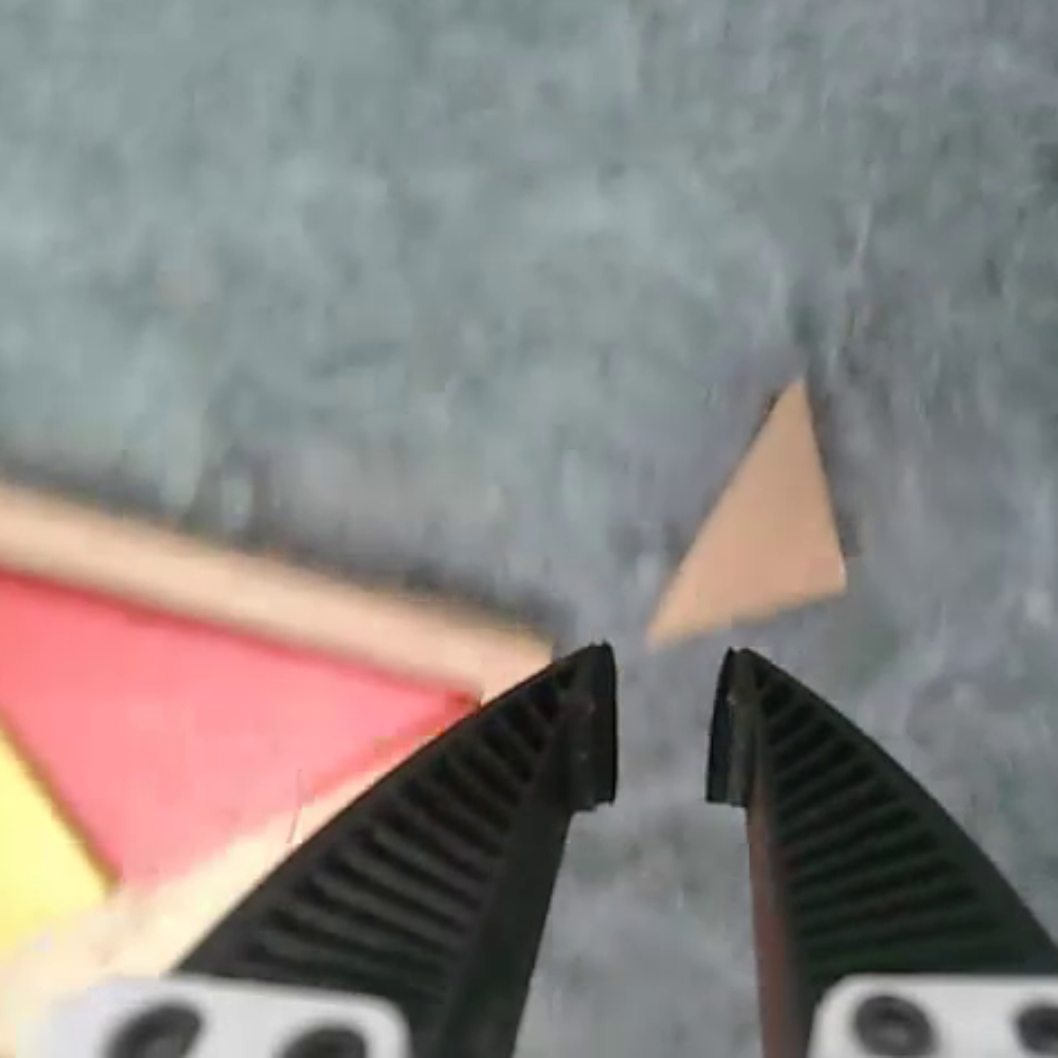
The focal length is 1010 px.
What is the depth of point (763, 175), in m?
0.163
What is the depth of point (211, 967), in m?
0.078
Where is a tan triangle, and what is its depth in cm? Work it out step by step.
Position in the image: (761, 533)
Opposite edges: (715, 505), (844, 581)
Size in the image = sqrt((844 - 715)**2 + (581 - 505)**2) = 150 px
True size ~ 2.5 cm
Distance = focal length * true size / size in the image = 1010 * 2.5 / 150 = 16.8 cm
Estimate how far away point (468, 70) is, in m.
0.160
